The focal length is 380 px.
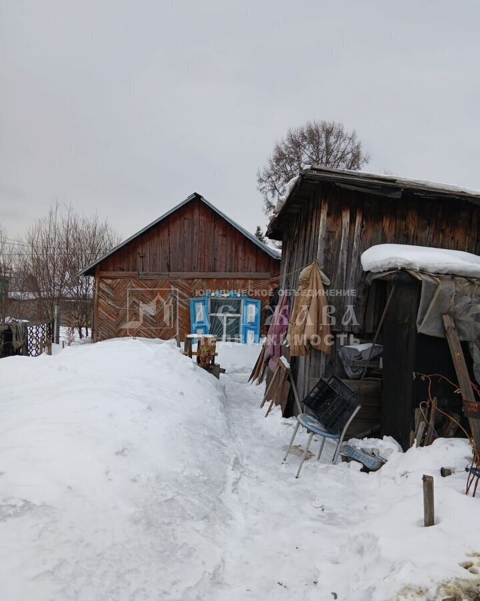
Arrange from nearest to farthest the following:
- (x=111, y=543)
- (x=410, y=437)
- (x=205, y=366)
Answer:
(x=111, y=543), (x=410, y=437), (x=205, y=366)

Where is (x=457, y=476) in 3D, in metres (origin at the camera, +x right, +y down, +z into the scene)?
(2.11, 1.71, 3.72)

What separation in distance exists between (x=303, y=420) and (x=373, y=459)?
94 centimetres

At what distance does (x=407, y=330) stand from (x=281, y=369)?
297cm

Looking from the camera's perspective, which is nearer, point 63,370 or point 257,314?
point 63,370

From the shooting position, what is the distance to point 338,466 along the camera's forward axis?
4.75 meters

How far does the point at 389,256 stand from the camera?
5047 mm

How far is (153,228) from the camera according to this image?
13.7m

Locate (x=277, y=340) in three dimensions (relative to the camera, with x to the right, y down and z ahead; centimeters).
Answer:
(78, 84, 810)

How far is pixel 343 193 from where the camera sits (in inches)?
238

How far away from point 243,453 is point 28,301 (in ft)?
51.8

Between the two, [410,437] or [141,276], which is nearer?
[410,437]

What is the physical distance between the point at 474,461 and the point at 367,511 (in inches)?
46.8

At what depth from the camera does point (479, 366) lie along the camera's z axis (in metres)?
4.52

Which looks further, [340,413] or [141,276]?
[141,276]

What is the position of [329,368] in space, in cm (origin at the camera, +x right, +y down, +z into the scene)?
(145, 110, 619)

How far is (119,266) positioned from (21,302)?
626 centimetres

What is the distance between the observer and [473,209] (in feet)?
20.1

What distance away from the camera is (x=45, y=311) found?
1711 cm

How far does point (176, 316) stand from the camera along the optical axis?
13648 millimetres

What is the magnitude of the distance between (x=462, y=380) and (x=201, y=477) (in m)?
3.01

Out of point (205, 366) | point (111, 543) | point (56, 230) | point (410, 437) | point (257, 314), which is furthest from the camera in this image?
point (56, 230)

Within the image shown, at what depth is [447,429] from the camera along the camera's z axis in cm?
459
